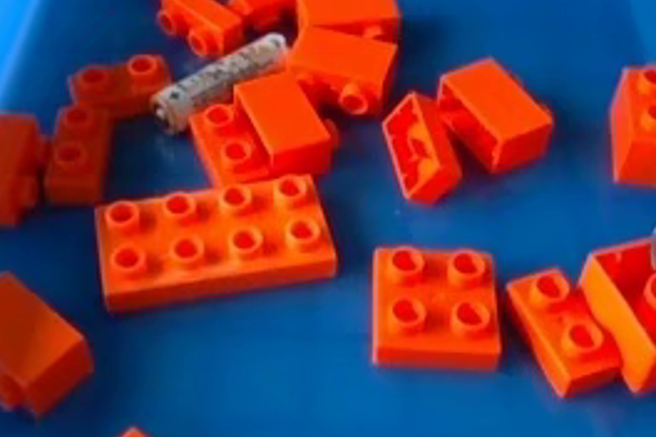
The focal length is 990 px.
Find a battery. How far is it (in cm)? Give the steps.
Position in the image: (264, 55)
Endpoints: (158, 118), (288, 45)
Size in the image = sqrt((288 - 158)^2 + (118 - 45)^2) = 149 px
Physical size: about 4.6 cm
Distance = focal length * physical size / size in the image = 990 * 4.6 / 149 = 30.6 cm
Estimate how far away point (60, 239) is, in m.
0.267
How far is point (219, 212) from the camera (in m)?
0.260
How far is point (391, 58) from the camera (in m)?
0.291
